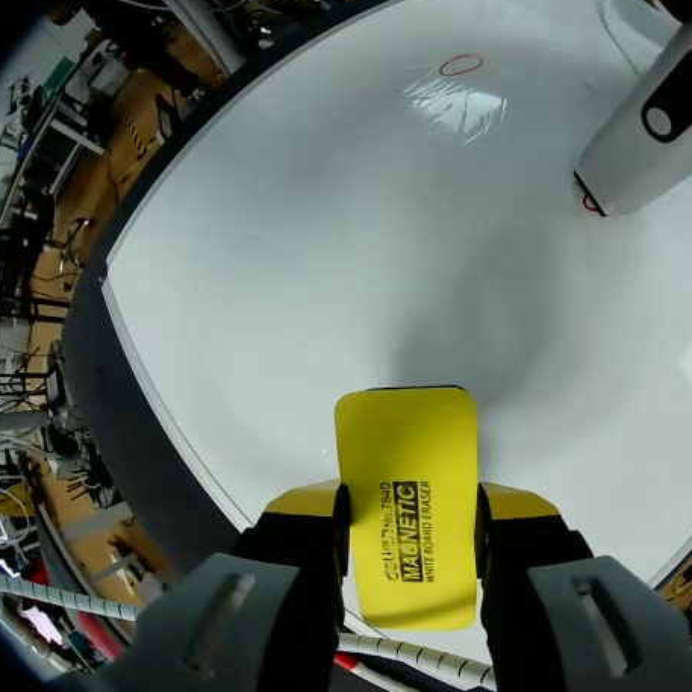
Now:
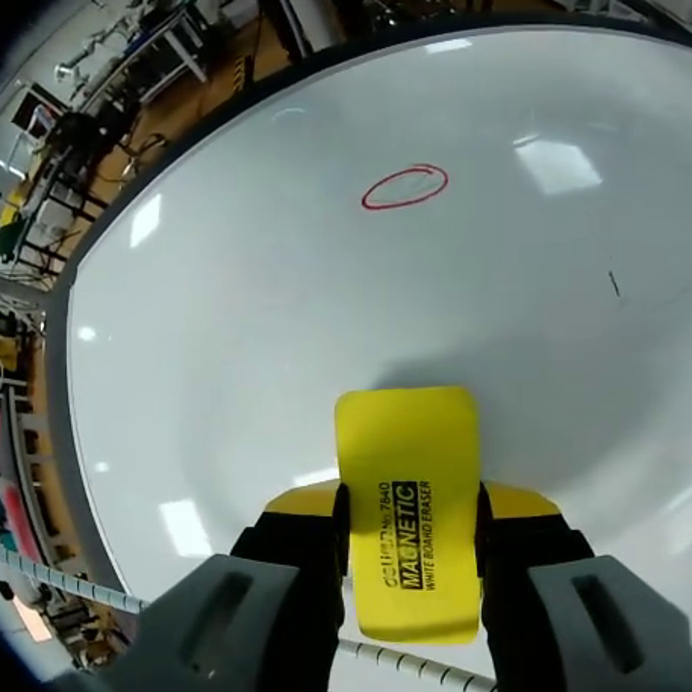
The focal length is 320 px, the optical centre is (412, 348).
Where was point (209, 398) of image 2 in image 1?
[388, 200]
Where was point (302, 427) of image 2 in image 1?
[481, 179]
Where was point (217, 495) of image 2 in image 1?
[427, 272]
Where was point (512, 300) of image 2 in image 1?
[549, 98]
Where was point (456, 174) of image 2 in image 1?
[484, 56]
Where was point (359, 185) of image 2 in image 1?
[431, 68]
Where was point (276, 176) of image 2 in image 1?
[360, 76]
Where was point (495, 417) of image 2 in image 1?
[576, 144]
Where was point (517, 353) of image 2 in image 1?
[566, 117]
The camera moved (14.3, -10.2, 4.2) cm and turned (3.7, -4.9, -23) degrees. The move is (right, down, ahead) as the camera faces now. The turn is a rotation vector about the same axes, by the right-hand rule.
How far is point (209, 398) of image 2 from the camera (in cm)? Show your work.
In image 1: (388, 200)
Lens distortion: too large to triangulate
Depth ≈ 14.5 cm
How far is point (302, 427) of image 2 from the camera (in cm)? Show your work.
In image 1: (481, 179)
Lens distortion: too large to triangulate
Depth ≈ 13.5 cm
